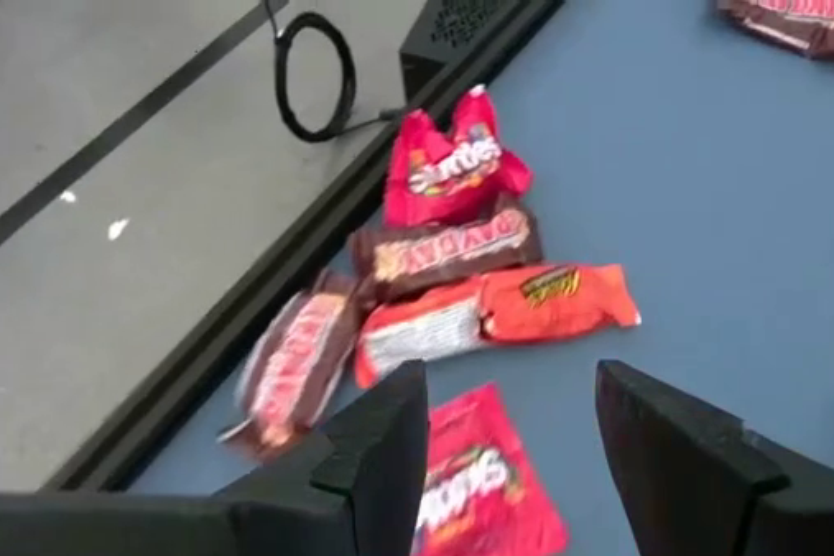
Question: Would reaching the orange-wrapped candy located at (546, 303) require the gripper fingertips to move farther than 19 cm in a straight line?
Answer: no

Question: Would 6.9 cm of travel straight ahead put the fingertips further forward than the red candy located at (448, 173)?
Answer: no

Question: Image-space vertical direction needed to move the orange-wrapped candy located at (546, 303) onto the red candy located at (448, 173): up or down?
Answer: up

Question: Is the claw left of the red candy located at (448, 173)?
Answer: no

